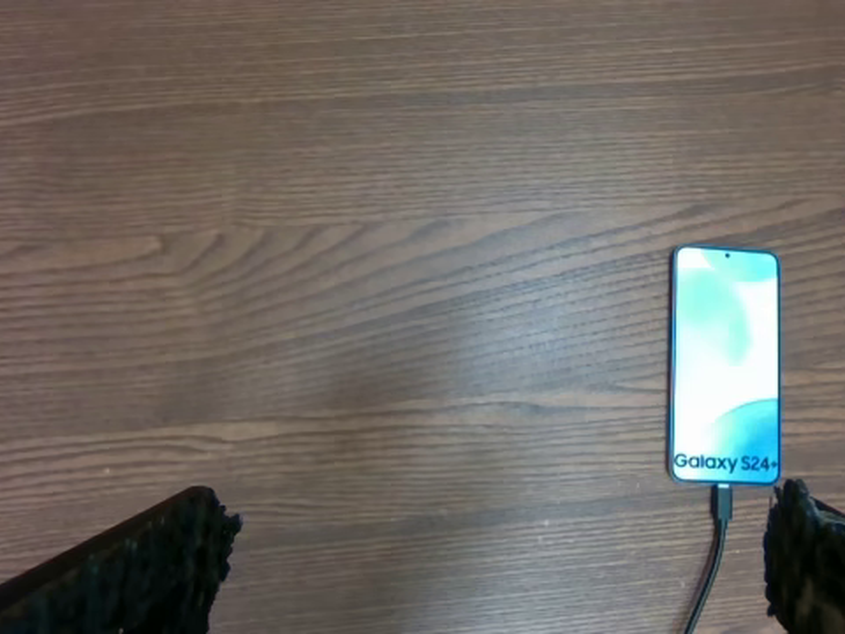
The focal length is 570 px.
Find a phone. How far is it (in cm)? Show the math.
Position in the image: (724, 411)
Edges: (725, 249), (725, 481)
Span in pixels = 481 - 249 = 232 px
Physical span ~ 15.6 cm
Distance = focal length * physical span / span in pixels = 570 * 15.6 / 232 = 38.3 cm
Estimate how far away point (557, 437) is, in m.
0.375
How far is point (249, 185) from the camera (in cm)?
37.9
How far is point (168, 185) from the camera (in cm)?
37.4
